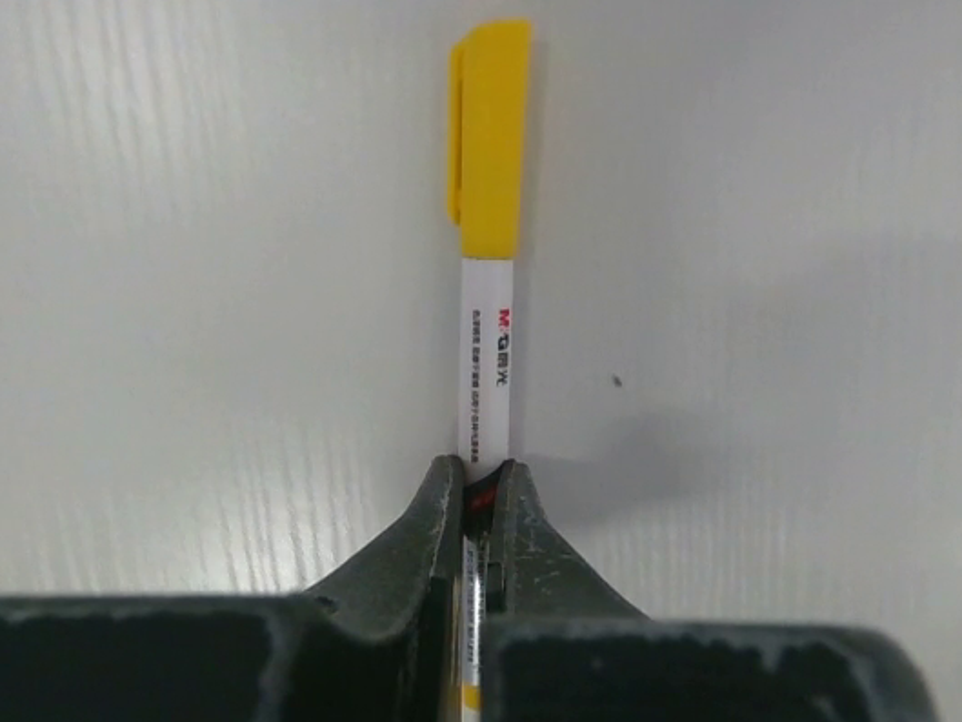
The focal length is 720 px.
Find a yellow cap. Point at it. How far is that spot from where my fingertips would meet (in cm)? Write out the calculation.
Where the fingertips would meet: pixel (523, 482), depth ≈ 14.9 cm
Yellow cap: pixel (490, 60), depth ≈ 12.6 cm
Ahead = object depth - fingertip depth = 12.6 - 14.9 = -2.3 cm
Right of the fingertips ≈ -0.6 cm
Down from the fingertips ≈ -7.7 cm
Total distance = sqrt(ahead^2 + right^2 + down^2) = sqrt((-2.3)^2 + (-0.6)^2 + (-7.7)^2) = 8.1 cm
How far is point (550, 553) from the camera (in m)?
0.094
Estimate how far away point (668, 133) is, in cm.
13.8
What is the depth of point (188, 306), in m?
0.142
